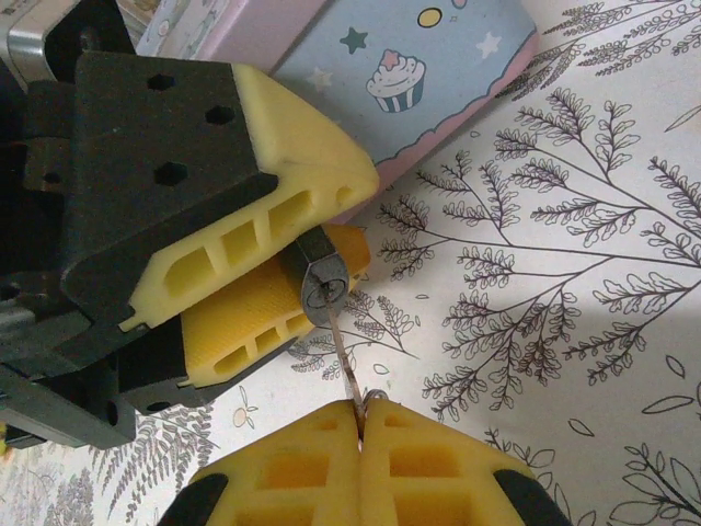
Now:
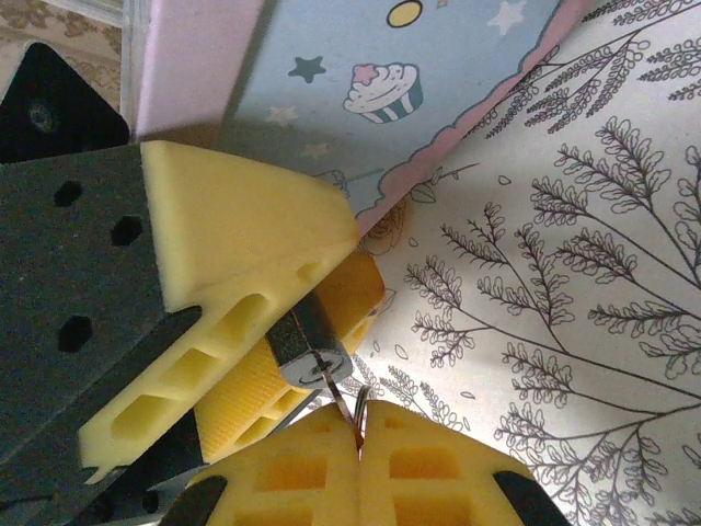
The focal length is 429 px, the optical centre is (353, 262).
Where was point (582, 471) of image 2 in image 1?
[515, 332]
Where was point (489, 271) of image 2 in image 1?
[454, 198]
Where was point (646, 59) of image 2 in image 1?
[583, 54]
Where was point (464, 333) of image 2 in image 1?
[426, 248]
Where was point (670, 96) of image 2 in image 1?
[596, 74]
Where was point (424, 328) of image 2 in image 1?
[389, 251]
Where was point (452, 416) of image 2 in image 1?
[405, 318]
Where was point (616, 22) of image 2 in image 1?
[565, 34]
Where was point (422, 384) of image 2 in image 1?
[379, 297]
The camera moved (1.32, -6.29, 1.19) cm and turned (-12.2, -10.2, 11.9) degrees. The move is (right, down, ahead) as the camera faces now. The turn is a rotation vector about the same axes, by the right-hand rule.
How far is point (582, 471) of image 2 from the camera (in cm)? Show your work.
Match in image 1: (515, 332)
Lens distortion: small
Without the rotation = (515, 332) rotated by (12.2, 10.2, -11.9) degrees = (611, 196)
Parallax in y = 196 - 471 = -275 px
Pixels from centre = 196 - 262 = -66 px
Depth = (focal length * move down - pixels from centre * move ahead) / parallax = (429 * (-6.29) - (-66) * 1.19) / (-275) = (-2698.41 - (-78.54)) / (-275) = -2619.87 / (-275) = 9.5 cm
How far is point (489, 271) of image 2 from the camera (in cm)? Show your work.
Match in image 1: (454, 198)
Lens distortion: small
Without the rotation = (454, 198) rotated by (12.2, 10.2, -11.9) degrees = (520, 62)
Parallax in y = 62 - 271 = -209 px
Pixels from centre = 62 - 262 = -200 px
Depth = (focal length * move down - pixels from centre * move ahead) / parallax = (429 * (-6.29) - (-200) * 1.19) / (-209) = (-2698.41 - (-238)) / (-209) = -2460.41 / (-209) = 11.8 cm
